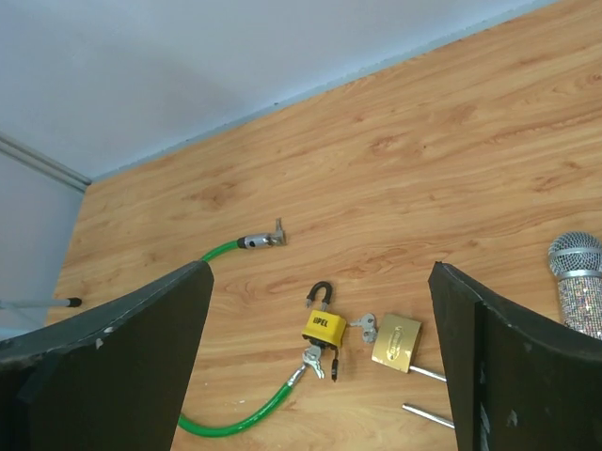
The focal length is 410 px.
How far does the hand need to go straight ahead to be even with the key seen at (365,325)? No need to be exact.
13 cm

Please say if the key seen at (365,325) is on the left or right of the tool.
Right

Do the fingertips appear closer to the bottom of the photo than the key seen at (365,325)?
No

